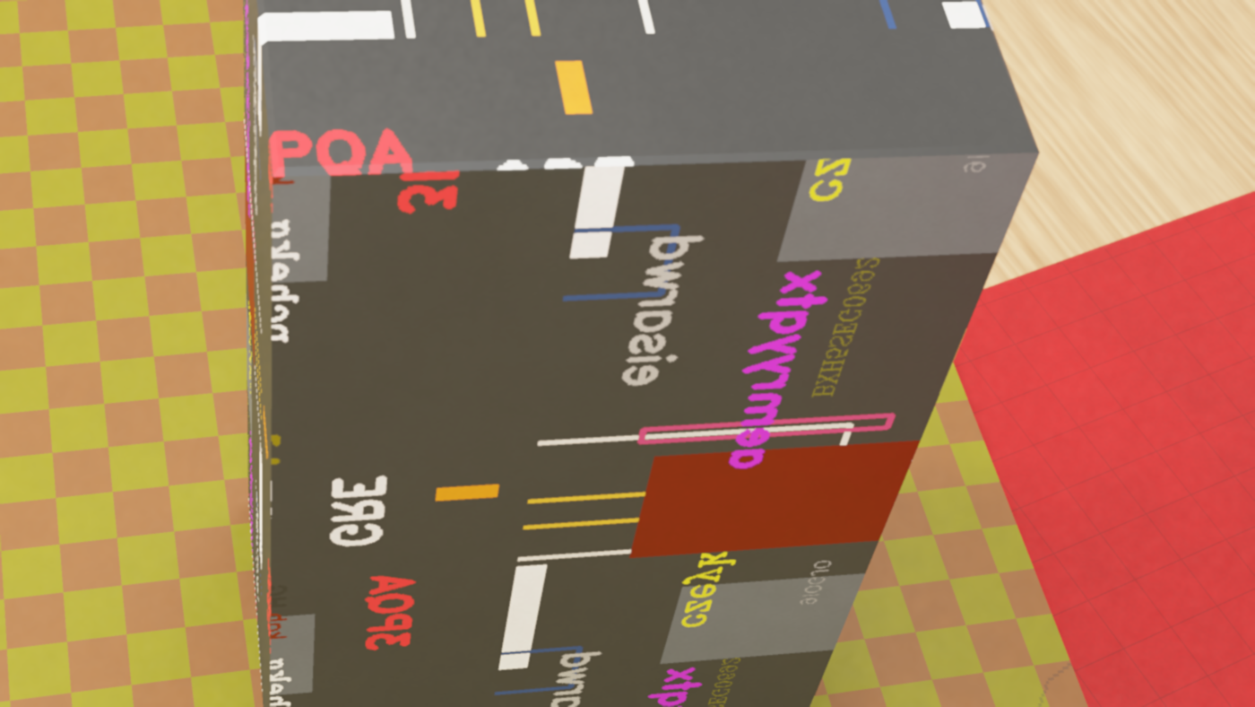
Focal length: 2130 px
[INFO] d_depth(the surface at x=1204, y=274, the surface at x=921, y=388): 18 cm
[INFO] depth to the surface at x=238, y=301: 45 cm
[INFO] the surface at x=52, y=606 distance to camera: 40 cm
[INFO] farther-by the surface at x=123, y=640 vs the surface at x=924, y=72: 12 cm
